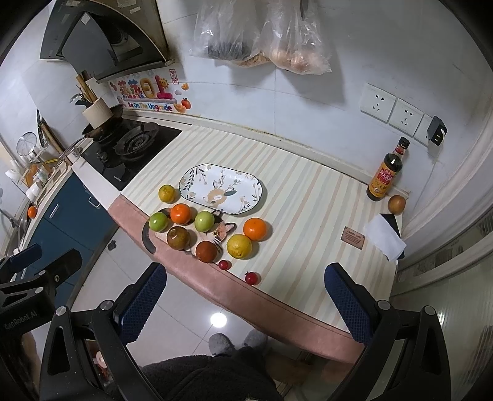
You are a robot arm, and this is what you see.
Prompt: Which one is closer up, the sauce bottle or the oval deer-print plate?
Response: the sauce bottle

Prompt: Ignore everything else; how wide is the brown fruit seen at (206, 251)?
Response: 5.5 cm

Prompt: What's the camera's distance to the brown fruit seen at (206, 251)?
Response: 46.2 cm

